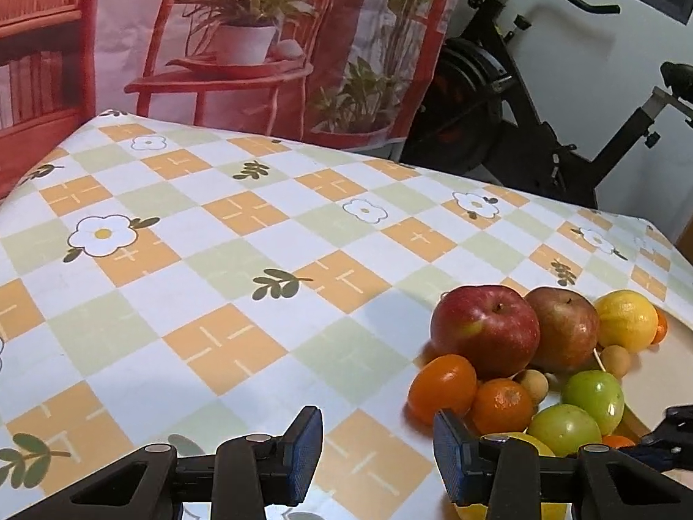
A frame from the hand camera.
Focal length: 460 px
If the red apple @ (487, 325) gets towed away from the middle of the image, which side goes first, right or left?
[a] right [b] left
a
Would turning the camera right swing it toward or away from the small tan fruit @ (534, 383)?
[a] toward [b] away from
a
